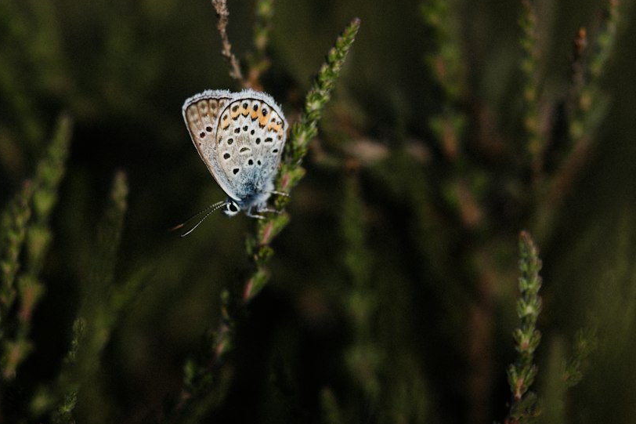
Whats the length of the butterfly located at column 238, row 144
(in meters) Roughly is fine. My estimate is 0.02 m.
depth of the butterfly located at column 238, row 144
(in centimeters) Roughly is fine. It's about 16 cm away.
